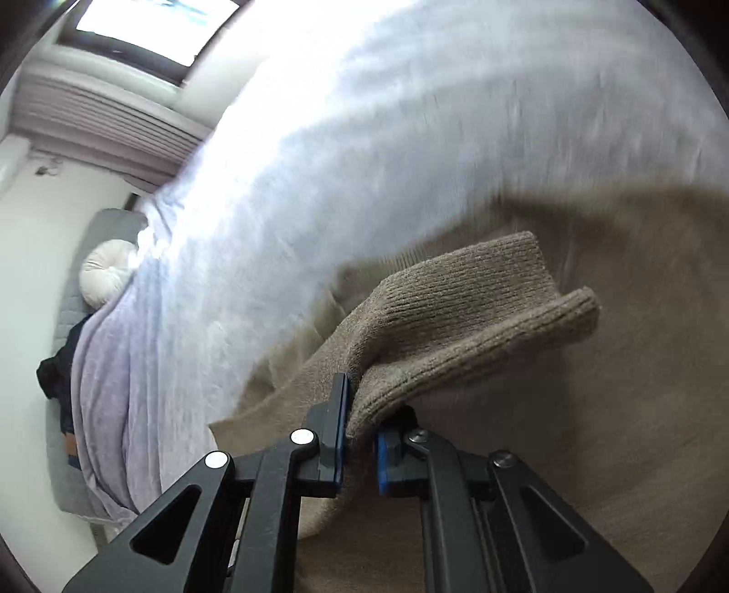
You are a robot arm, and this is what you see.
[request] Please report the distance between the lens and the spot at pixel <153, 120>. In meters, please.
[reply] 1.071 meters
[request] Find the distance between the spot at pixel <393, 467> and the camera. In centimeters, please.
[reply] 6.7 centimeters
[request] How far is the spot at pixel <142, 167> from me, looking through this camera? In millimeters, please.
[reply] 1378 millimeters
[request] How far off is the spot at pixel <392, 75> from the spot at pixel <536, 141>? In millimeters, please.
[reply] 195 millimeters
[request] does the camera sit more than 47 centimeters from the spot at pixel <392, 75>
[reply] no
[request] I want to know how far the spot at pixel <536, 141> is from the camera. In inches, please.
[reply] 4.8 inches
